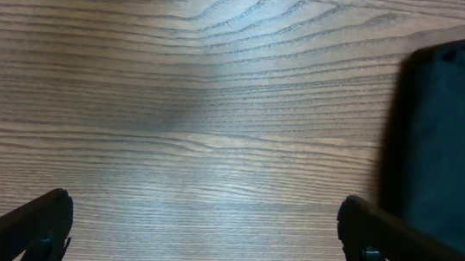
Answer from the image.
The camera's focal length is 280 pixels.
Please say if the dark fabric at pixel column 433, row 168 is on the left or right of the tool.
right
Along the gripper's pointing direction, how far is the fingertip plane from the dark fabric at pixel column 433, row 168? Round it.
0.15 m
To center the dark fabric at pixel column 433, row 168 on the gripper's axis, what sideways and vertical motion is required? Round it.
0.22 m to the right, 0.10 m down
